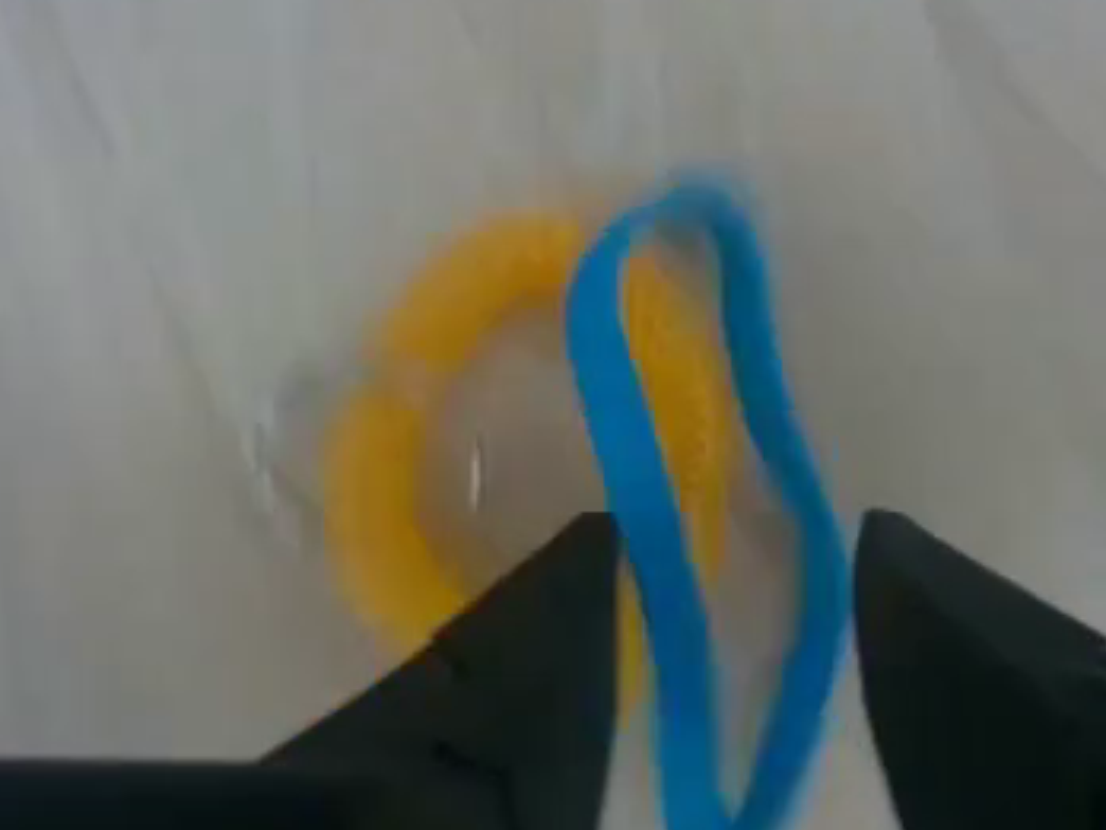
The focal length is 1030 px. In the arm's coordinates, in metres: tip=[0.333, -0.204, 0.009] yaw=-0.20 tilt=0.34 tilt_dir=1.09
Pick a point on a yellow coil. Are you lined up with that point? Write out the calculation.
Yellow coil: at (497, 278)
Going straight down, the gripper lands at: (716, 542)
Offset right in the picture ≈ -0.025 m
Offset up in the picture ≈ 0.032 m
Picture right, in the arm's axes = (cos(yaw), sin(yaw)) = (cos(-0.20), sin(-0.20)) = (0.980, -0.199)
Picture up, in the arm's axes = (-sin(yaw), cos(yaw)) = (0.199, 0.980)
Move = offset right · picture right + offset up · picture up = -0.025 · (0.980, -0.199) + 0.032 · (0.199, 0.980) = (-0.018, 0.036) m
Goal = tip + move = (0.333, -0.204) + (-0.018, 0.036) = (0.315, -0.168) m
Length of the move = √((-0.018)² + 0.036²) = 0.040 m
Lined up (within 0.02 m)? 0.040 ≥ 0.02, so no
